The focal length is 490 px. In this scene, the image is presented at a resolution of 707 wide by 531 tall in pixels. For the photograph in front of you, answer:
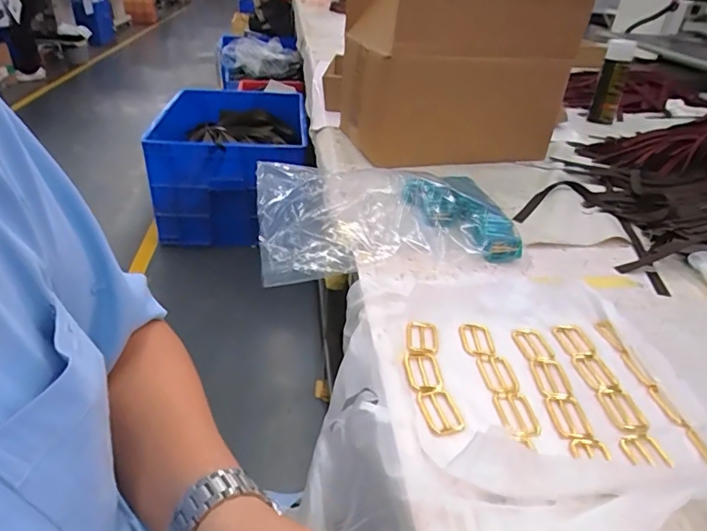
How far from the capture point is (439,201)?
687 mm

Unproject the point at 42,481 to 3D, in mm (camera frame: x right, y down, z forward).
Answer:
(-123, 85, 192)

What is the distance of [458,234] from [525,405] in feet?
0.927

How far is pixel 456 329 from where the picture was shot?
511 millimetres

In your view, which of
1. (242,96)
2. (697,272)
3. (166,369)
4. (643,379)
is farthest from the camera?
(242,96)

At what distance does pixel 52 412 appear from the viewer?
19.6cm

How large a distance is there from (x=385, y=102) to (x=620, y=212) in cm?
46.3

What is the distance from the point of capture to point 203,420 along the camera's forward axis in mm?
315

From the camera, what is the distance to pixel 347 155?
0.962 meters

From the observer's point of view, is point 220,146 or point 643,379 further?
point 220,146

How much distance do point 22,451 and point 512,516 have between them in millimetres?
287

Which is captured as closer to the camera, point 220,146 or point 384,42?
point 384,42

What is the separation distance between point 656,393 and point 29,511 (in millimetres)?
485

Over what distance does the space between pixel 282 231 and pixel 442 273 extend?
0.209 m

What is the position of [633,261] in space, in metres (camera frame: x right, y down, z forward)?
(0.373, -0.005, 0.652)

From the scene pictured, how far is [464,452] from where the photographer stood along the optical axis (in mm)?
333

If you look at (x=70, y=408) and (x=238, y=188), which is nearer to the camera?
(x=70, y=408)

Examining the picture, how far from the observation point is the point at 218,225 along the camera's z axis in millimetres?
2071

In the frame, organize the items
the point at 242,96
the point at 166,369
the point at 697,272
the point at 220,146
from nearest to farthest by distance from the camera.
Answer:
the point at 166,369, the point at 697,272, the point at 220,146, the point at 242,96

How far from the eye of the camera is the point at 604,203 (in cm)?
81.1

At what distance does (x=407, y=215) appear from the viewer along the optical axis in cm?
70.4

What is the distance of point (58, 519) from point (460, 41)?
954mm

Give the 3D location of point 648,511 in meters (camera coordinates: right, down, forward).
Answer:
(0.192, 0.160, 0.318)
